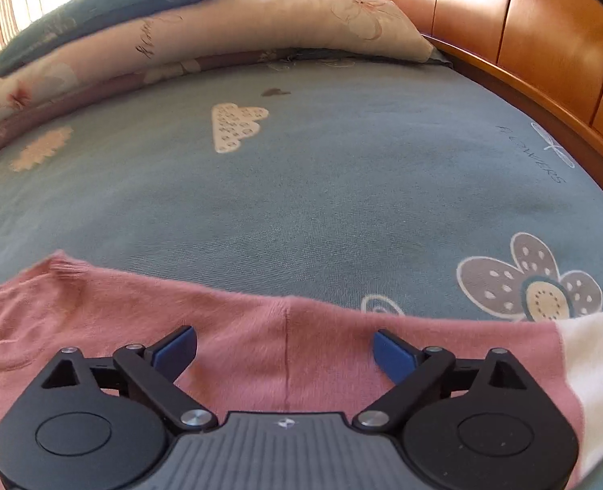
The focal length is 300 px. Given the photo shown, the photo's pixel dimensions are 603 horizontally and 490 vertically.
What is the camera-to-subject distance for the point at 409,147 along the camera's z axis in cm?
29.3

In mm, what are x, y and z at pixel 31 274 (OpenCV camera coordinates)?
(-227, 21, 176)

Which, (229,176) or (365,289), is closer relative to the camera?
(365,289)

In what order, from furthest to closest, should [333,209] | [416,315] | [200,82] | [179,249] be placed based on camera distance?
[200,82]
[333,209]
[179,249]
[416,315]

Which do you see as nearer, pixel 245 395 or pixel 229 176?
pixel 245 395

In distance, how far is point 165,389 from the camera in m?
0.064

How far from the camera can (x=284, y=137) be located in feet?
0.991

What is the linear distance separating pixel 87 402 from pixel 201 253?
0.154 metres

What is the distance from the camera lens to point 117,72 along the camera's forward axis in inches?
17.33

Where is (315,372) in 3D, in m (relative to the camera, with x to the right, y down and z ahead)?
(0.007, 0.061, 0.136)

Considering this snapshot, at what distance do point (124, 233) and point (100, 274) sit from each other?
54 millimetres

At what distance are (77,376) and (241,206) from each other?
0.598ft

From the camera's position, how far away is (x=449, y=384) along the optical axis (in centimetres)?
8.0

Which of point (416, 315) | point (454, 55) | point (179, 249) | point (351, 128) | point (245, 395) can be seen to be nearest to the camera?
point (245, 395)

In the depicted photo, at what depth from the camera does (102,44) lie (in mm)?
387

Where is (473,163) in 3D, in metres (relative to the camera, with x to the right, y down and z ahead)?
(0.186, -0.090, 0.279)

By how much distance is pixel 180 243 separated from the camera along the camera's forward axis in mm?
205

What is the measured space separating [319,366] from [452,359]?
73mm

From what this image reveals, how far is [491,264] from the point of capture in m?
0.195

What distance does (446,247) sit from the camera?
20.5 cm

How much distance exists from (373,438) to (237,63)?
2.112 feet

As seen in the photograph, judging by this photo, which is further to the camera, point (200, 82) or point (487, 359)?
point (200, 82)

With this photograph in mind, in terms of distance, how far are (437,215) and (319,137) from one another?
147 millimetres
